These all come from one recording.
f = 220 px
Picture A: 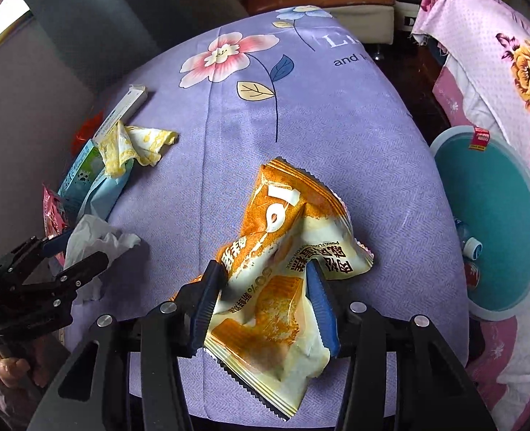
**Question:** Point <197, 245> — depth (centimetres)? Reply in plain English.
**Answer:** I'd estimate 16.8 centimetres.

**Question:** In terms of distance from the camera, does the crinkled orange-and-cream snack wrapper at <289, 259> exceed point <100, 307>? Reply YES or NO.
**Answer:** NO

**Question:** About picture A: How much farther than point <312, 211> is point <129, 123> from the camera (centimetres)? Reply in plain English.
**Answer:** 18.5 centimetres.

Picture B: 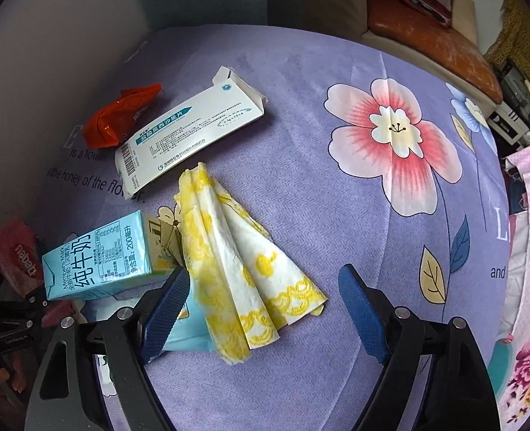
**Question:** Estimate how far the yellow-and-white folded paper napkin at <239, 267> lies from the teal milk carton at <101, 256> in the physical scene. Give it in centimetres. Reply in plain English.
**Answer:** My estimate is 8.8 centimetres.

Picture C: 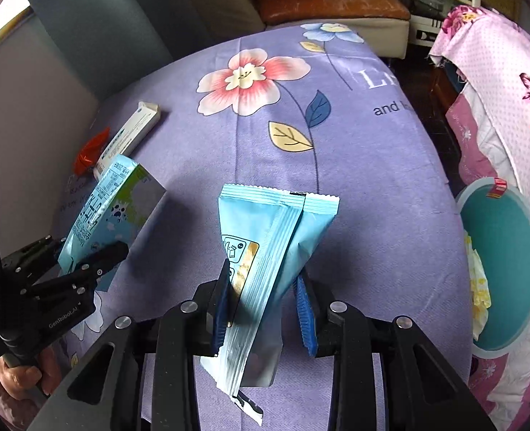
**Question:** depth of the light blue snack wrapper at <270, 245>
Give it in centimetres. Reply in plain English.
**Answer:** I'd say 10.6 centimetres.

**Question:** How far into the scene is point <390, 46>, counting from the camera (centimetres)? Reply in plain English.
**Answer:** 64.7 centimetres.

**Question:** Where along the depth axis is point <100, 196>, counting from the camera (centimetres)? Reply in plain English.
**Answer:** Its depth is about 15.0 centimetres.

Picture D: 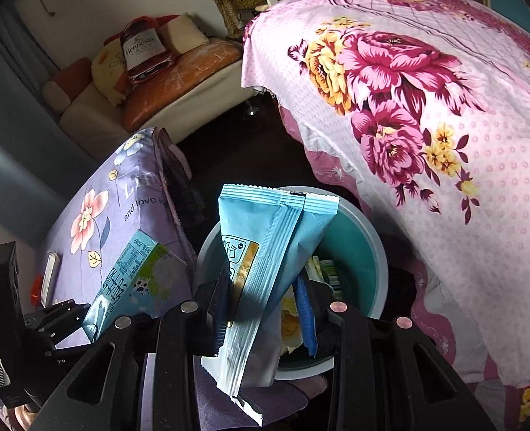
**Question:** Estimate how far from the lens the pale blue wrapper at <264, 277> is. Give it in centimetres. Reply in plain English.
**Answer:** Estimated at 10.0 centimetres.

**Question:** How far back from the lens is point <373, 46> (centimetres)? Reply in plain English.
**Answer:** Maybe 19.4 centimetres.

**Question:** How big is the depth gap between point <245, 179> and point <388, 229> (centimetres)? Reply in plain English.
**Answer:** Close to 62.5 centimetres.

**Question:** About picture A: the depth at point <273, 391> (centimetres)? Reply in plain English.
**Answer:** Around 8.9 centimetres.

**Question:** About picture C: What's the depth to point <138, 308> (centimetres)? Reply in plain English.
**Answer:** Approximately 18.6 centimetres.

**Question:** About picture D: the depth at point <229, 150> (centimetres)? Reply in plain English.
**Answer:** I'd estimate 109.3 centimetres.

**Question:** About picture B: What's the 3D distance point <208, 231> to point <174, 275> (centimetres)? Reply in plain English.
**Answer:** I get 4.2 centimetres.

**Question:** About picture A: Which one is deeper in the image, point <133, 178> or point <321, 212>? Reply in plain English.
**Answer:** The more distant is point <133, 178>.

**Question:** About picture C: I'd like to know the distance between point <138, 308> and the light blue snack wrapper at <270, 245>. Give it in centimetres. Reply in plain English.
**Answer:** Roughly 17.5 centimetres.

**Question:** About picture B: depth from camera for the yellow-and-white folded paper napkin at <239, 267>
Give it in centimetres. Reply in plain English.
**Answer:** The yellow-and-white folded paper napkin at <239, 267> sits about 13.0 centimetres away.

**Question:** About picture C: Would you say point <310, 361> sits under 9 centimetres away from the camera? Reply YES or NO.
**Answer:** NO

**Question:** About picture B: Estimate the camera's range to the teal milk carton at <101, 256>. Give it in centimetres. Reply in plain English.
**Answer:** It's about 10.9 centimetres away.

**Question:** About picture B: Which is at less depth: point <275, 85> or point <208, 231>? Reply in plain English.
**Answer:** The closer one is point <208, 231>.

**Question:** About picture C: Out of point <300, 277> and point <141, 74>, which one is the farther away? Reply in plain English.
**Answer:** Point <141, 74> lies farther out.

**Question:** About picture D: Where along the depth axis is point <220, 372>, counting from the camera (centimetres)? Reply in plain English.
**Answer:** About 9.5 centimetres.

